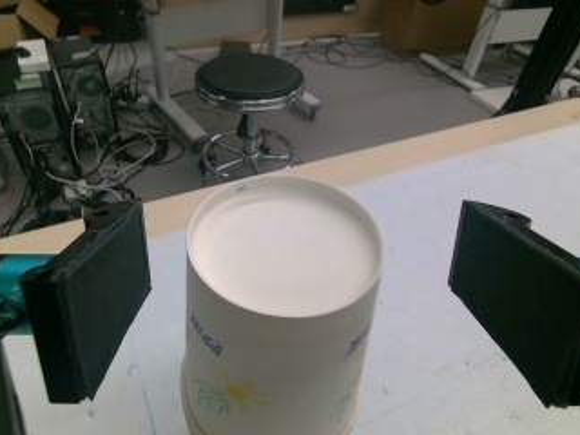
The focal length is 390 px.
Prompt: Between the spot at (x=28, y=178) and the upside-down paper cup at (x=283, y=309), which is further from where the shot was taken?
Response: The spot at (x=28, y=178)

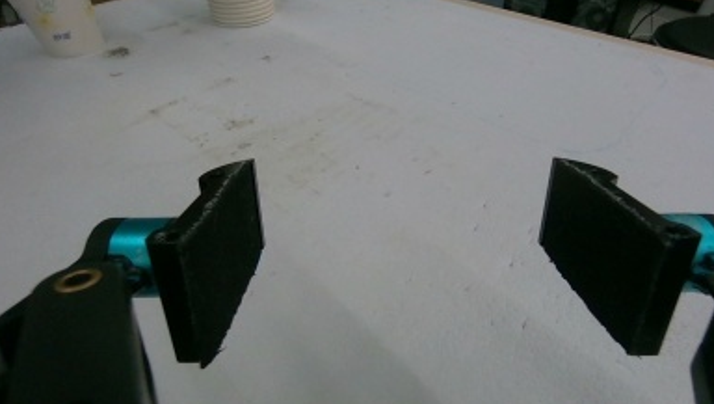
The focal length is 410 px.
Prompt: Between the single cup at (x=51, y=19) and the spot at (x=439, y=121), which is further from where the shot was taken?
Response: The single cup at (x=51, y=19)

